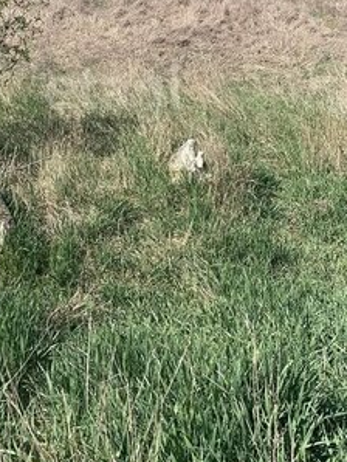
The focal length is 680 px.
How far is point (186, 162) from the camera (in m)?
4.574
